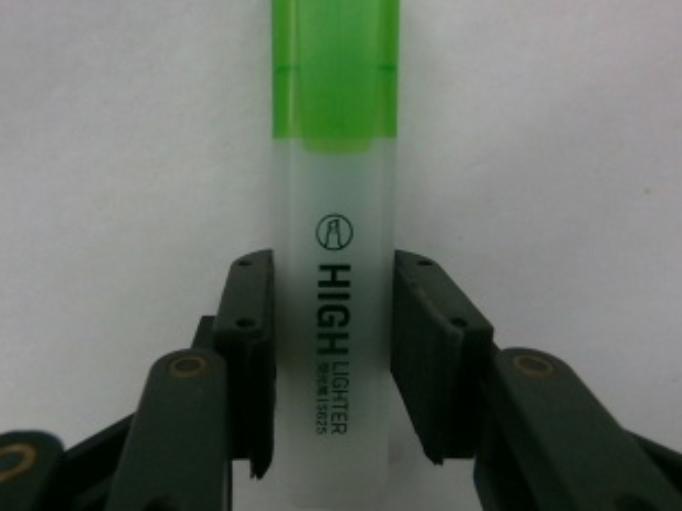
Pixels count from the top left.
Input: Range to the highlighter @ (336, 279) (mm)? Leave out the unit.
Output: 90
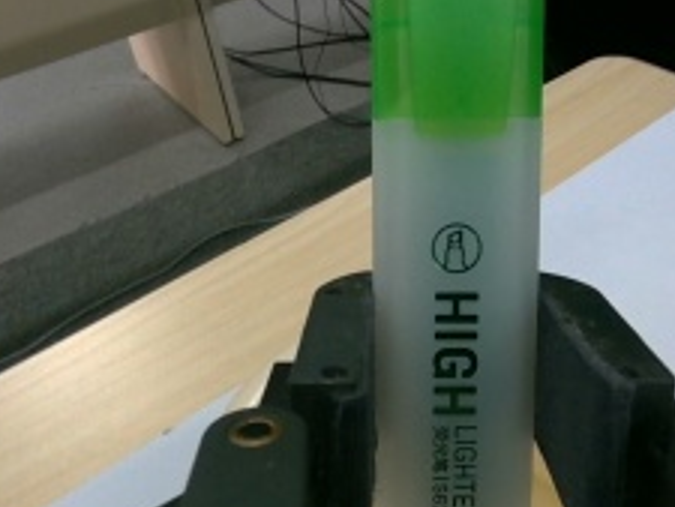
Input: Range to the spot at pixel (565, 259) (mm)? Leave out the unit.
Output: 297
